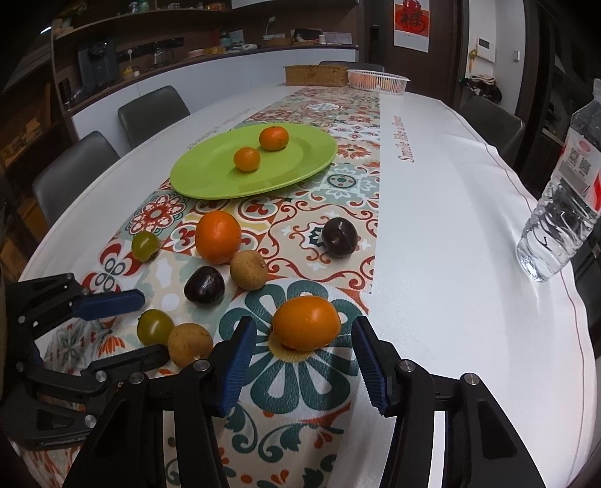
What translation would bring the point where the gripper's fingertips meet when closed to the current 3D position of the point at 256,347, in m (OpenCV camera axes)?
(-0.031, 0.019, 0.005)

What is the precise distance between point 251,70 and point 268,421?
2.211m

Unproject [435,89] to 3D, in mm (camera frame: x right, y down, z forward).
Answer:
(1262, -1623, 1500)

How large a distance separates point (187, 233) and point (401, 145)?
0.337 m

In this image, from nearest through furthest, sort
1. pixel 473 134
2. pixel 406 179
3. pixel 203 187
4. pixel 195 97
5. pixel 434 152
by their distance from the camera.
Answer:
pixel 203 187, pixel 406 179, pixel 434 152, pixel 473 134, pixel 195 97

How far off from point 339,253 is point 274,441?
13.2 centimetres

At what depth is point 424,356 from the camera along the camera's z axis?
12.3 centimetres

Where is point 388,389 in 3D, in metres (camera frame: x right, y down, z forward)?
(0.030, 0.046, 0.069)

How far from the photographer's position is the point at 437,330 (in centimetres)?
13.3

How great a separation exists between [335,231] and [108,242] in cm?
26.4

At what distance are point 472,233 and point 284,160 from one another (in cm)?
23.4

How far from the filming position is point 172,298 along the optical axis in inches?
6.17

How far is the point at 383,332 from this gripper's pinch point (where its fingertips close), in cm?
5.1

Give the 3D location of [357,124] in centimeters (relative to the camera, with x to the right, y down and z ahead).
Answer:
(10.2, -25.9, 38.7)

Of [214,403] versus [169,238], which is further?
[169,238]

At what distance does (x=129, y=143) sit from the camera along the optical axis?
73.8cm

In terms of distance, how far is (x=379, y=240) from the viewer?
0.613 feet

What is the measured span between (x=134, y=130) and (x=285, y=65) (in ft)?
4.478

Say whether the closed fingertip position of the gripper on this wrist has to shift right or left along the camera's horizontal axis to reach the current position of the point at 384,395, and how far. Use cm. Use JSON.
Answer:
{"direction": "right", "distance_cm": 2.7}

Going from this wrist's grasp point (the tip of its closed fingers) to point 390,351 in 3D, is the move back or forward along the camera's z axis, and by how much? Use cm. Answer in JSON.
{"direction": "back", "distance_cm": 3.9}

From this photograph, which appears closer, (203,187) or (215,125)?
(203,187)

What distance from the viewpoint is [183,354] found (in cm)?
10.9

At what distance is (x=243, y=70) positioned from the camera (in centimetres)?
137.0

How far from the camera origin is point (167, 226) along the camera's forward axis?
21.3 cm

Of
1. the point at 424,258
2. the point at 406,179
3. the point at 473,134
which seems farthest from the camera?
the point at 473,134

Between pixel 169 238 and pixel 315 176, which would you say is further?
pixel 315 176

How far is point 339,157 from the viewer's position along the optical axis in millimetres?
286
